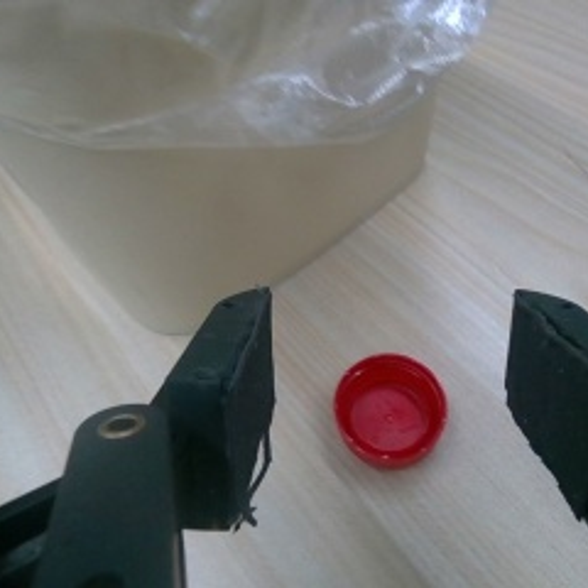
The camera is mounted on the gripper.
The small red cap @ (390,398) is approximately three centimetres in width.
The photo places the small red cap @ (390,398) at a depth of sixteen centimetres.
